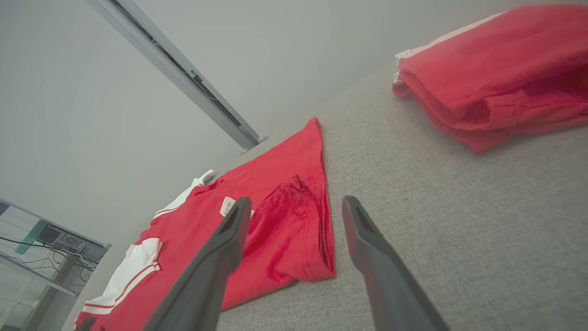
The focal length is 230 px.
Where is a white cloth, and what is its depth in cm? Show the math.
Pixel: (139, 265)
Edge pixels: (83, 311), (161, 243)
Span in the image = √((161 − 83)² + (311 − 243)²) = 103 px
Physical span ≈ 14.9 cm
Distance = focal length × physical span ÷ span in the image = 230 × 14.9 ÷ 103 = 33.3 cm
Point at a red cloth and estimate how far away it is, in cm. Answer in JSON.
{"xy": [497, 82], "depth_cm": 14.1}
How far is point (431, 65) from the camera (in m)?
0.193
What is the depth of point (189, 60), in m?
0.571
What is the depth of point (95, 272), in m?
0.556
